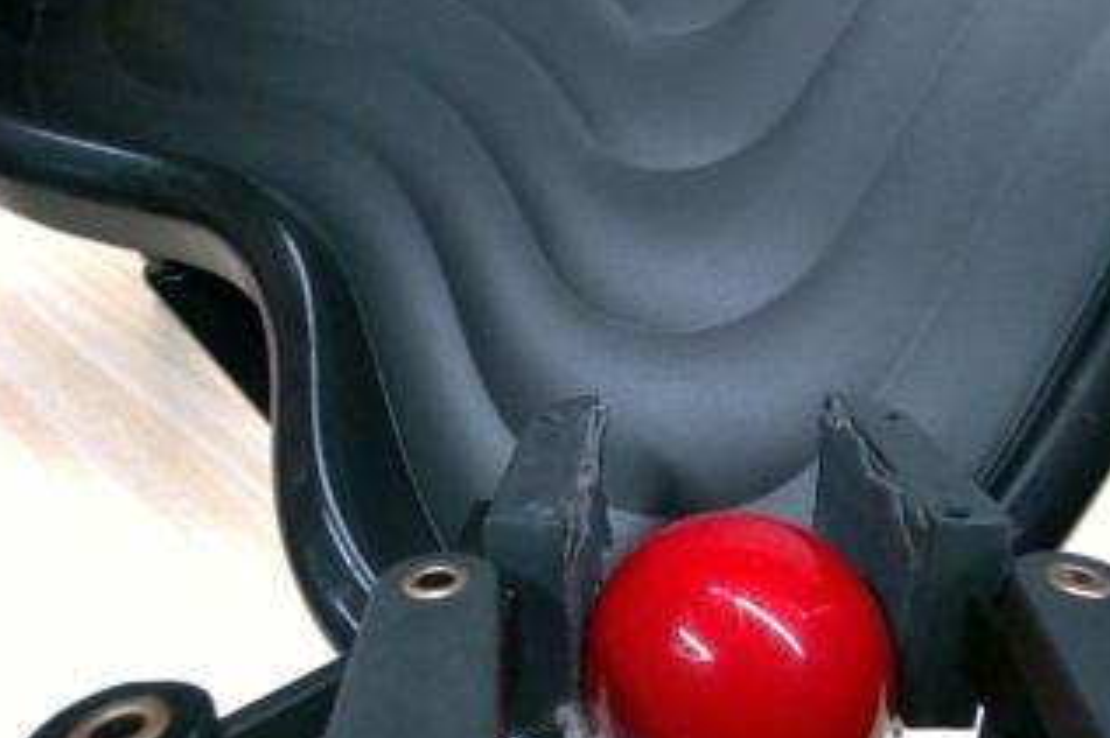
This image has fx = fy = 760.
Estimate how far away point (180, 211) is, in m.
0.150
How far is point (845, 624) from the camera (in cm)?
7.3
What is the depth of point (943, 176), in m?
0.153
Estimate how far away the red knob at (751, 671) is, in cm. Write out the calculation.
Physical size ≈ 3.0 cm
Opposite edges: (586, 671), (894, 671)
Apparent size = 894 - 586 = 308 px
Distance from the camera = focal length · physical size / apparent size = 760 · 3.0 / 308 = 7.4 cm
